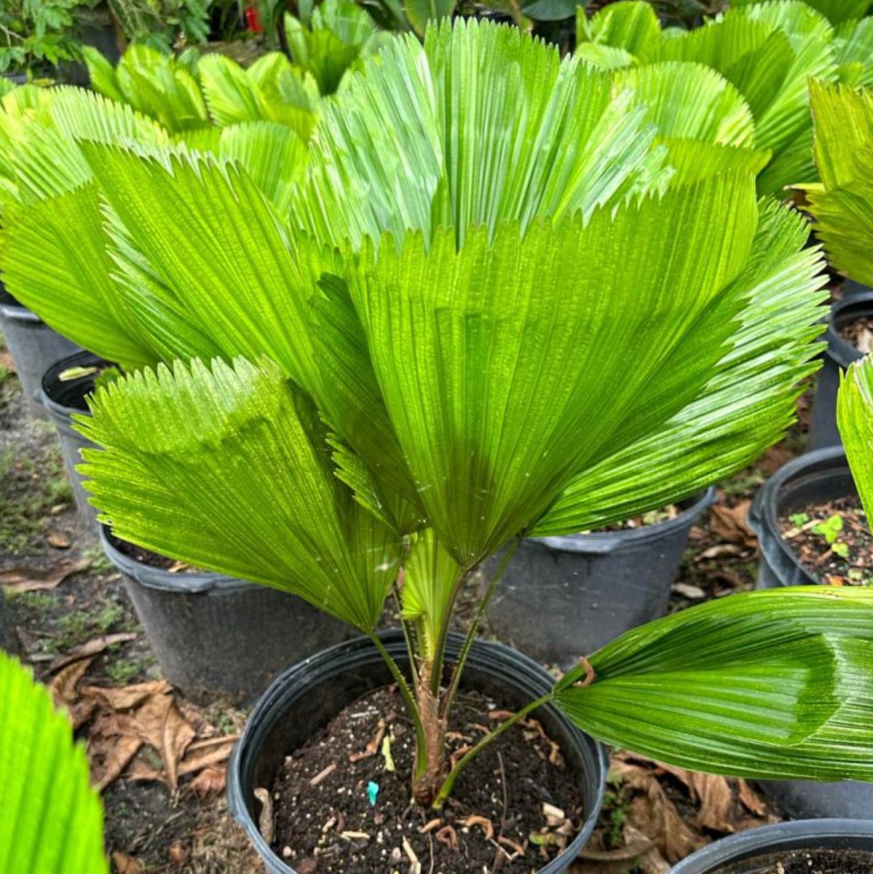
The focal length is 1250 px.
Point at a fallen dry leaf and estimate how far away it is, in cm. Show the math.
Position in the image: (164, 733)
Opposite edges: (153, 695), (177, 789)
Size in the image = √((177 − 153)² + (789 − 695)²) = 97 px
Physical size ≈ 10.3 cm
Depth = focal length × physical size ÷ size in the image = 1250 × 10.3 ÷ 97 = 132.7 cm
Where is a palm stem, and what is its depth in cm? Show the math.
Position in the image: (475, 625)
Opposite edges: (442, 716), (519, 534)
Size in the image = √((519 − 442)² + (716 − 534)²) = 198 px
Physical size ≈ 15.0 cm
Depth = focal length × physical size ÷ size in the image = 1250 × 15.0 ÷ 198 = 94.7 cm
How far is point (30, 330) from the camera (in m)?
1.711
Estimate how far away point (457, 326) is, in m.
0.734
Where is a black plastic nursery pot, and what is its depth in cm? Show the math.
Position in the image: (220, 626)
Opposite edges: (103, 550), (346, 639)
Size in the image = √((346 − 103)² + (639 − 550)²) = 259 px
Physical size ≈ 27.1 cm
Depth = focal length × physical size ÷ size in the image = 1250 × 27.1 ÷ 259 = 130.8 cm
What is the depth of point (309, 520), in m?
0.824
